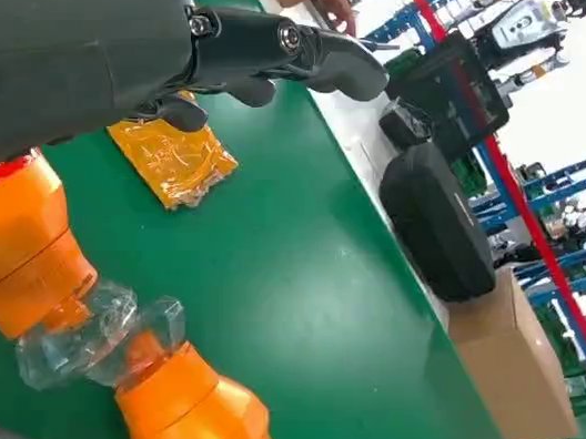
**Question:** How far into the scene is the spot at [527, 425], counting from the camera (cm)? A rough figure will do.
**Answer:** Around 78 cm.

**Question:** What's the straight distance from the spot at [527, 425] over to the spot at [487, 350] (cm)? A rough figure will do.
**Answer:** Around 15 cm.

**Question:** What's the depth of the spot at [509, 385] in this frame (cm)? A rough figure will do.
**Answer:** Around 77 cm.

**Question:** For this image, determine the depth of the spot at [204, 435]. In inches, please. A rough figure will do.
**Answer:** Around 9 in.

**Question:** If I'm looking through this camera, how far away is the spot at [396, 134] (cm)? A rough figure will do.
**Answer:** Around 108 cm.

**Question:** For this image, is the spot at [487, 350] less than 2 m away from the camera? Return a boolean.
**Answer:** True

